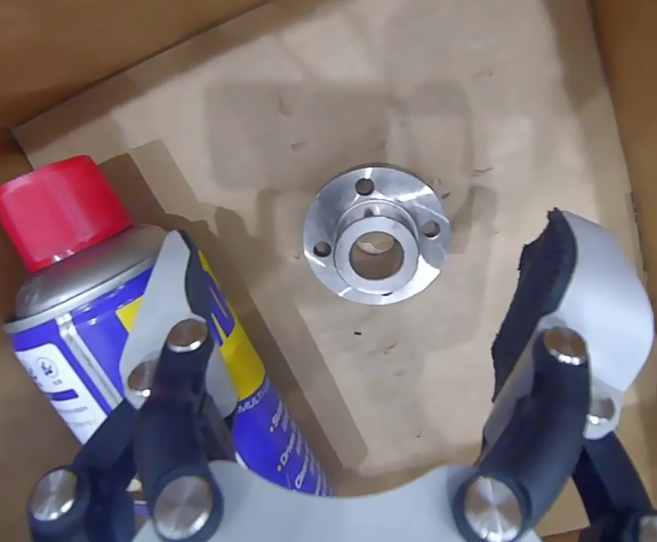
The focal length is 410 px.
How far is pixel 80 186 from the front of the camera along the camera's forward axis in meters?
0.125

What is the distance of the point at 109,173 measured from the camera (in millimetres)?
161

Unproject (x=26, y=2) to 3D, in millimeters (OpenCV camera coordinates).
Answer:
(-60, -52, 76)

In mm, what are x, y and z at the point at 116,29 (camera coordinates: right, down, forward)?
(-58, -64, 106)

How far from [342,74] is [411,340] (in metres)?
0.111

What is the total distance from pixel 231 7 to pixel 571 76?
4.52 inches

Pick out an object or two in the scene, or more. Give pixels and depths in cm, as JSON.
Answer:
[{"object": "round metal flange", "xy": [376, 244], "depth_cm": 16.1}, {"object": "red cap", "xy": [62, 212], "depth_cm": 12.2}]

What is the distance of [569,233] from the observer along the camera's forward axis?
0.088 meters

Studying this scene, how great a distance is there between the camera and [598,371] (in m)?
0.076

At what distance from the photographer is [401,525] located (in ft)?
0.199

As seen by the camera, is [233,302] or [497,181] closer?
[497,181]

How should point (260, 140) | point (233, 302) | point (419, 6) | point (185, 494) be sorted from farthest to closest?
point (233, 302) → point (260, 140) → point (419, 6) → point (185, 494)

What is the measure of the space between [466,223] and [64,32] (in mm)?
136

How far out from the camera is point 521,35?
0.407 ft

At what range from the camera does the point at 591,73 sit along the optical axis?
0.126m

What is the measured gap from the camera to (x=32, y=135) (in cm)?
15.8

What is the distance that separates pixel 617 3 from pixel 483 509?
13.5cm

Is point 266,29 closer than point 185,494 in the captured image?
No
